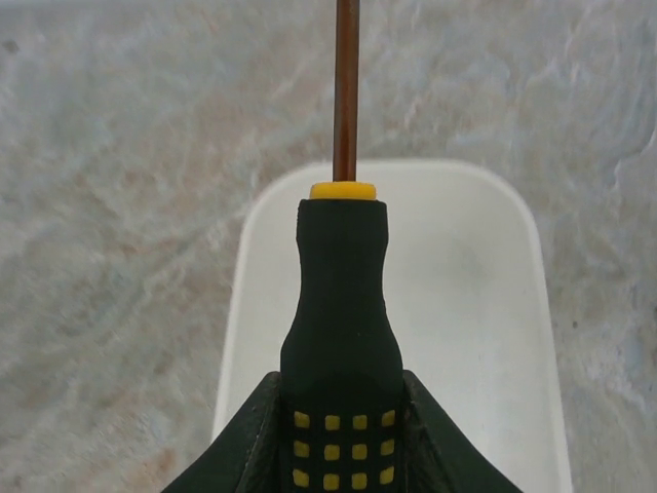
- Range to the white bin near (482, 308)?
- 26.0 cm, roughly.
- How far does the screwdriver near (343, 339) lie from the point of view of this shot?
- That's 7.4 cm.
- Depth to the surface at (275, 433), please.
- Close to 7.4 cm.
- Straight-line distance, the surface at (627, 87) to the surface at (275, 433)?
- The distance is about 37.4 cm.
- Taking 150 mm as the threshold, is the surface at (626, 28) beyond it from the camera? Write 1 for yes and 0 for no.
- 1
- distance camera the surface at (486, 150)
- 30.7 cm or so.
